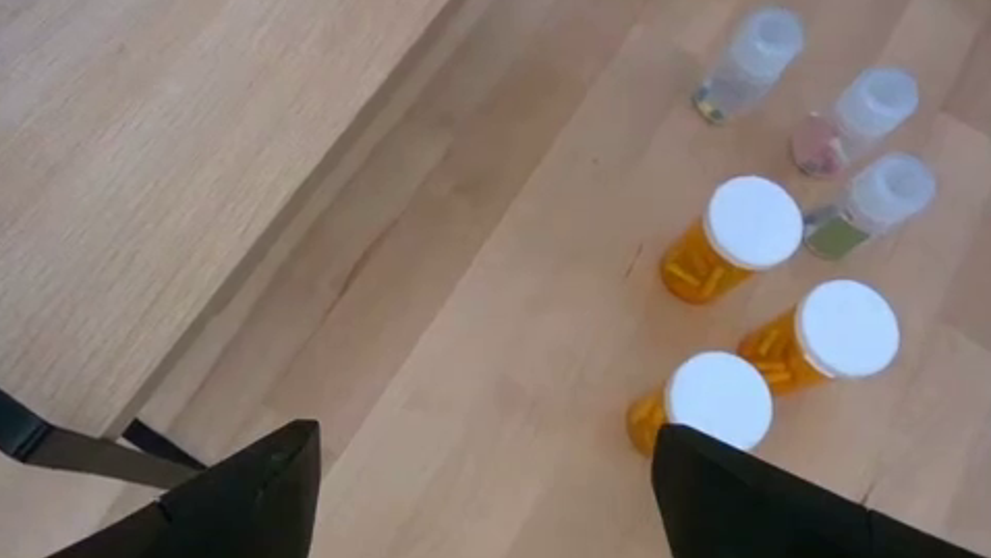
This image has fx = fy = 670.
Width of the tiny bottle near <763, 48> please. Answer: Approximately 3.0 cm.
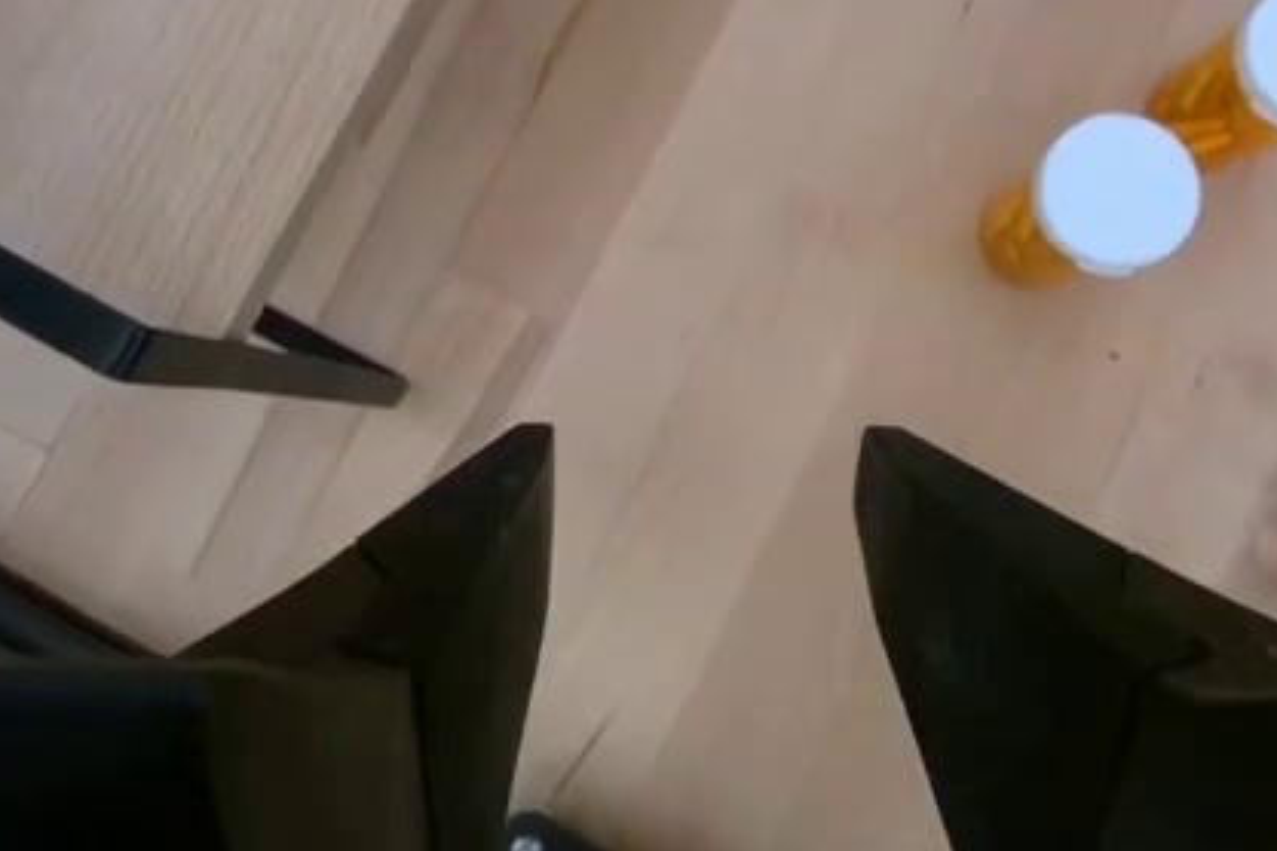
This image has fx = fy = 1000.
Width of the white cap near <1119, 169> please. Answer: Approximately 4.3 cm.
